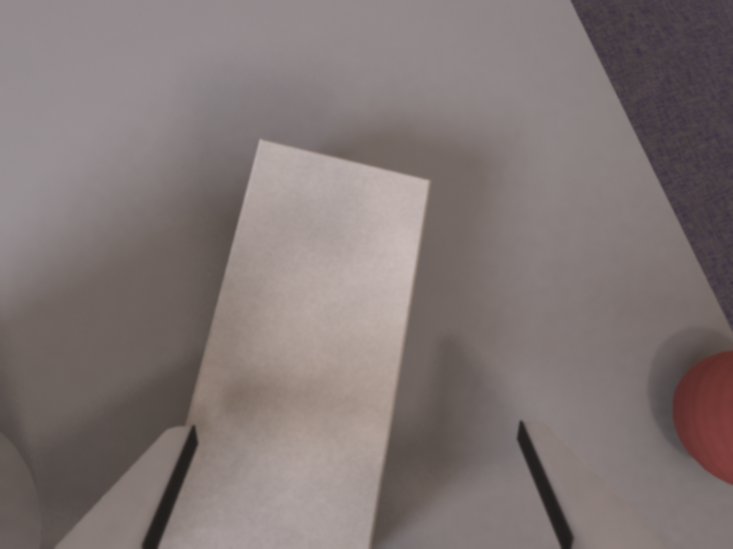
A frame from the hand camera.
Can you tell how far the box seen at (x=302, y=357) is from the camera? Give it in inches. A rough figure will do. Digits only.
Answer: 5
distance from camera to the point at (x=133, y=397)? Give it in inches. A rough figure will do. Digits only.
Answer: 6
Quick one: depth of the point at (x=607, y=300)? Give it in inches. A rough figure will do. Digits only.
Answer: 7
